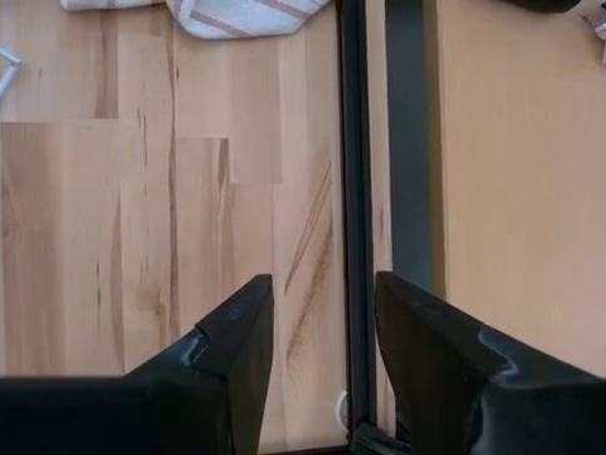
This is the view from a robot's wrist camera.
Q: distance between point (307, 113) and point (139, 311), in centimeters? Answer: Best guess: 21.7 centimeters.
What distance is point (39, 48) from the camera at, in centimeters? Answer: I'd say 30.6 centimeters.
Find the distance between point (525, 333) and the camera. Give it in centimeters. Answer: Roughly 40.8 centimeters.
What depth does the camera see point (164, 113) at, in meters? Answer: The camera is 0.328 meters from point (164, 113).
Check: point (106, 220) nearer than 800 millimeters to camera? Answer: Yes
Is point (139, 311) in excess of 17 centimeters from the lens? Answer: Yes
